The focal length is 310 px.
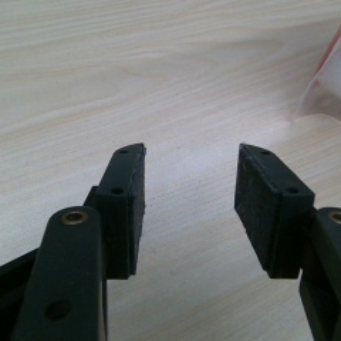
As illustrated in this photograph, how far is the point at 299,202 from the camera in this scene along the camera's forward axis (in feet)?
0.25

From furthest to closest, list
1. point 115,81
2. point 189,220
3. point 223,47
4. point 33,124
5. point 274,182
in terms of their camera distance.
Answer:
point 223,47 → point 115,81 → point 33,124 → point 189,220 → point 274,182

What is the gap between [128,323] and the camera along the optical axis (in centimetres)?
12.5

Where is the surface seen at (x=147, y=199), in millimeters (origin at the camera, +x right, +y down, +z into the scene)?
(-11, 14, 153)

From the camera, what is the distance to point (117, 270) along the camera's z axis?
0.09 metres

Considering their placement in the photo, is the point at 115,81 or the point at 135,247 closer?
the point at 135,247

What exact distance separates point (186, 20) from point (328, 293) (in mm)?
211

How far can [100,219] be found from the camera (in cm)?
7.4

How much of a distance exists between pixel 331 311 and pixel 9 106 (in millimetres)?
181

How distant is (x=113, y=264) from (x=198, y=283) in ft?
0.20

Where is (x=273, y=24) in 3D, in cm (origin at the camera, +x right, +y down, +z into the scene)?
(7.8, -11.0, 23.2)

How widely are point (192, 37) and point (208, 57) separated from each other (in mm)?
22

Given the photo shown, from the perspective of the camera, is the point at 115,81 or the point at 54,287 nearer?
the point at 54,287

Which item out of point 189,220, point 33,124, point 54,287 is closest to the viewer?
point 54,287

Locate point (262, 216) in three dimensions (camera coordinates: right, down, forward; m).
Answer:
(0.026, 0.013, 0.088)

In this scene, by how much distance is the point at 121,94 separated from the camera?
186 millimetres

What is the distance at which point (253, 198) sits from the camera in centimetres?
9.5

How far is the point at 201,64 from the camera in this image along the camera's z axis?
0.20m

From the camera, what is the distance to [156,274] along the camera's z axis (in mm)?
135

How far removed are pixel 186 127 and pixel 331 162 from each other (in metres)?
0.08

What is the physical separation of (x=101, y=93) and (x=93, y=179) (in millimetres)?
59

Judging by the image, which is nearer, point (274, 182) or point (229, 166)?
point (274, 182)

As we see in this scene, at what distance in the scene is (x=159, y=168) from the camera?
162 millimetres
